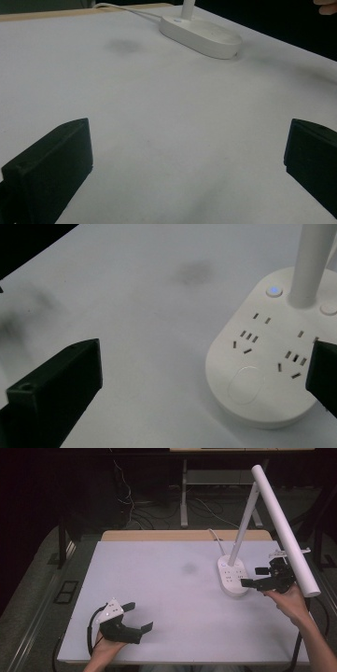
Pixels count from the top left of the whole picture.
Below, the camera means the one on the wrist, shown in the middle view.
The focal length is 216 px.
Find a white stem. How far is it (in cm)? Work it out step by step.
Location: (312, 255)
Edge pixels: (298, 254), (326, 261)
Apparent size = √((326 − 298)² + (261 − 254)²) = 29 px
Physical size ≈ 2.2 cm
Distance = focal length × physical size / apparent size = 216 × 2.2 / 29 = 16.4 cm
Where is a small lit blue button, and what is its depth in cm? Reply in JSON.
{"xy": [273, 290], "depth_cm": 22.3}
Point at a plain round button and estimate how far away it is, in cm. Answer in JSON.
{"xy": [329, 309], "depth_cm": 19.3}
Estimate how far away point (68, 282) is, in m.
0.40
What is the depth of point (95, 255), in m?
0.43
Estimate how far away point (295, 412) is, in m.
0.16
